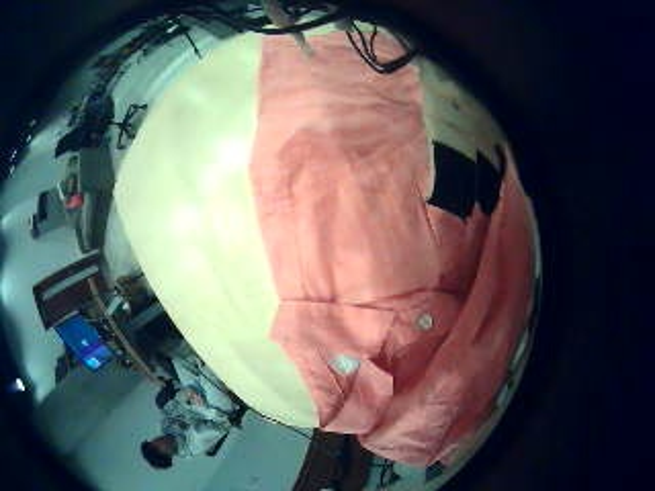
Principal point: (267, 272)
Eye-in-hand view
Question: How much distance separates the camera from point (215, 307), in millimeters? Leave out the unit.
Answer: 206

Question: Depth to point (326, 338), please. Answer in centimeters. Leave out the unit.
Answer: 11.6

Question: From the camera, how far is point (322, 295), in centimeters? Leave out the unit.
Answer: 12.5

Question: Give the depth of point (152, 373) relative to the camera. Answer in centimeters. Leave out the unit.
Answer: 62.7

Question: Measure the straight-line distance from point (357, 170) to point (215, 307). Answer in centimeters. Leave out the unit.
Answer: 21.9

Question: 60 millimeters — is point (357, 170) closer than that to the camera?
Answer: No.

